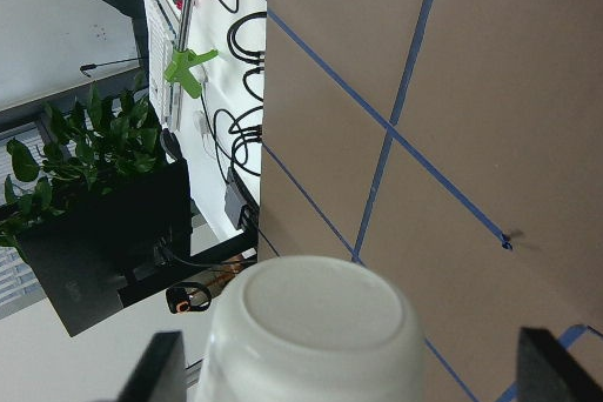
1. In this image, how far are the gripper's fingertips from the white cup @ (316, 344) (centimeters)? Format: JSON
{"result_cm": 2.7}
